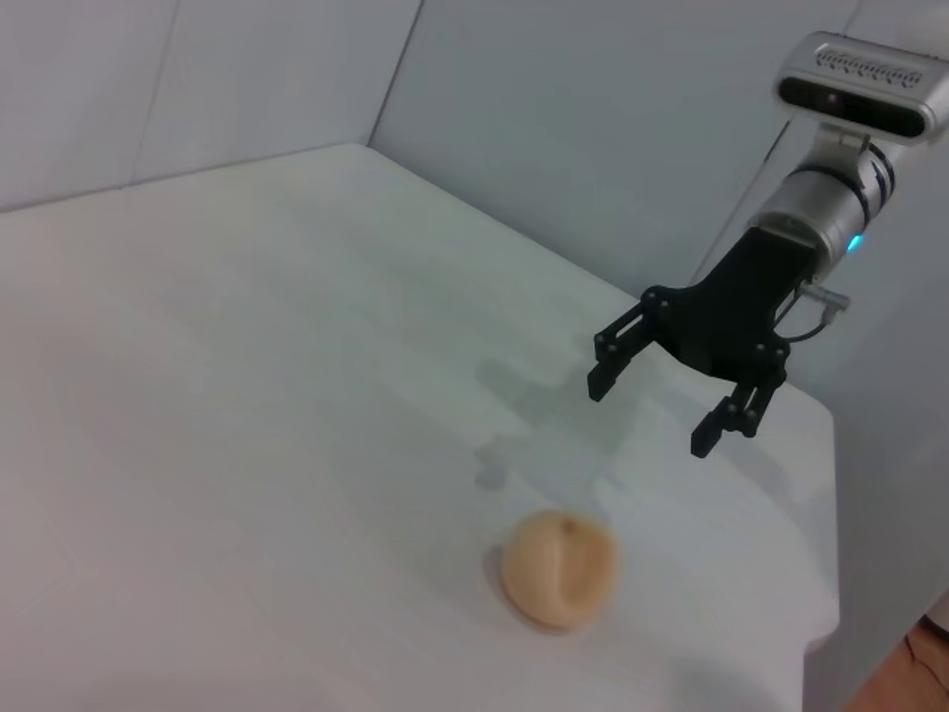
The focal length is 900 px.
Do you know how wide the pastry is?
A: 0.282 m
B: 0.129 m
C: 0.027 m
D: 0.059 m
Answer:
D: 0.059 m
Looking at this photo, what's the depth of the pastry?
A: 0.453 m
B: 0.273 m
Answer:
A: 0.453 m
